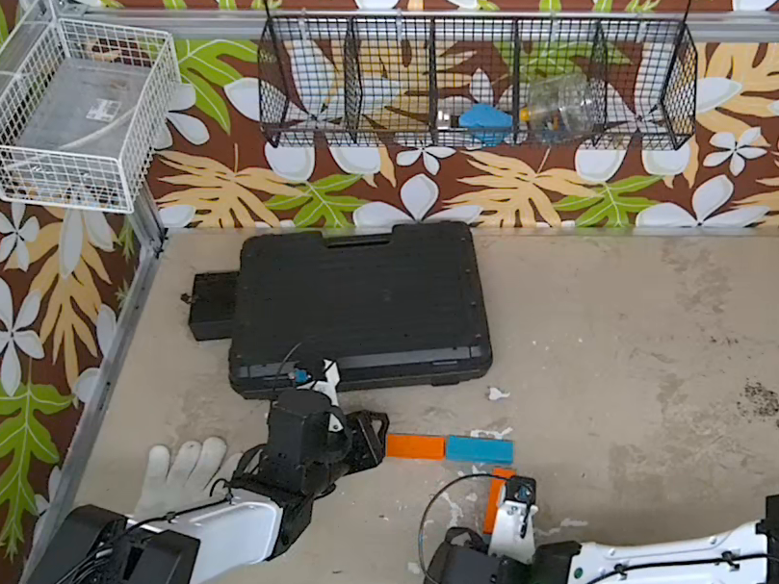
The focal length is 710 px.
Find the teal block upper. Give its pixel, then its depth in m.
(462, 447), 0.979 m
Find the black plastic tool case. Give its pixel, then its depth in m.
(407, 308), 1.029 m
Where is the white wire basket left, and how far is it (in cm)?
(68, 113), 86.3 cm
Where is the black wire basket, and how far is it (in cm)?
(393, 66), 98.2 cm
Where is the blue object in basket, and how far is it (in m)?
(489, 122), 0.971 m
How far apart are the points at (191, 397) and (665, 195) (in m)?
0.831
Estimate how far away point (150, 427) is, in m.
0.996
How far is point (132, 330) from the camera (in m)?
1.134
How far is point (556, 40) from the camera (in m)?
0.952
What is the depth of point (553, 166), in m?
1.171
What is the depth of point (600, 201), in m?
1.230
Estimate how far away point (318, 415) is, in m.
0.728
